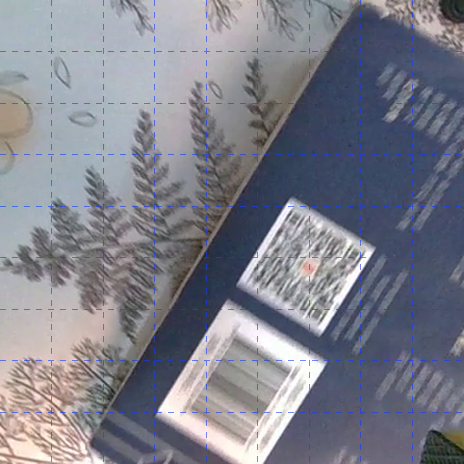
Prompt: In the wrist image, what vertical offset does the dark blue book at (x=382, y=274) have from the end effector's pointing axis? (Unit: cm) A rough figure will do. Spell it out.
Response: One centimetre up.

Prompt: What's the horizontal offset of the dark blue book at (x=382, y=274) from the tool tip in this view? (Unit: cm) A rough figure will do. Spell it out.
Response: Five centimetres to the right.

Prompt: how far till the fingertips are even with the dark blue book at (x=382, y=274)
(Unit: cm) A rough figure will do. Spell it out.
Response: Five centimetres.

